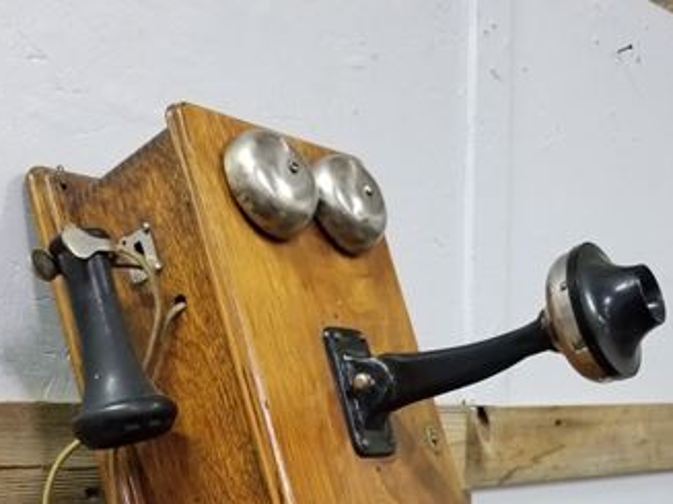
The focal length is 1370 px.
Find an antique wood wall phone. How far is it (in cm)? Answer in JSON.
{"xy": [320, 494], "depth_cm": 84.5}
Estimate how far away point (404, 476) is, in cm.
92.9
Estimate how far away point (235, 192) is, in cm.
86.1
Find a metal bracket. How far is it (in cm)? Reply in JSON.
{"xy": [357, 393], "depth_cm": 89.6}
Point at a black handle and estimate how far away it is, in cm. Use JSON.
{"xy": [567, 326], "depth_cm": 82.5}
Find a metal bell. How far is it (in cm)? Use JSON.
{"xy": [270, 182], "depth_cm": 86.2}
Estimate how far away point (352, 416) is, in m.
0.895
